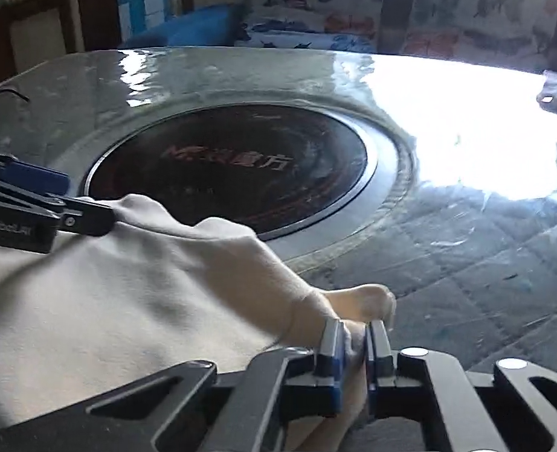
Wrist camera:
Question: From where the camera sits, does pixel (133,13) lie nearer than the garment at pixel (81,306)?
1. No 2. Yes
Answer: 1

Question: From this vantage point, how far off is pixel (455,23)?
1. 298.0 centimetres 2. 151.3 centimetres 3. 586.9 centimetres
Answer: 2

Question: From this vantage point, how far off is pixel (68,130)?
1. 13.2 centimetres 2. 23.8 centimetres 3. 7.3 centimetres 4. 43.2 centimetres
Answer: 4

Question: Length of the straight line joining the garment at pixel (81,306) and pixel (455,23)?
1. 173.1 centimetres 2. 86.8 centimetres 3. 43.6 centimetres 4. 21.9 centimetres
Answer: 1

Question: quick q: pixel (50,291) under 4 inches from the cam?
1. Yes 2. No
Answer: 2

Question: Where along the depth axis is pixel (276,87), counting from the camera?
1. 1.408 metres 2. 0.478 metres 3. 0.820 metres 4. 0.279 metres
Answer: 2

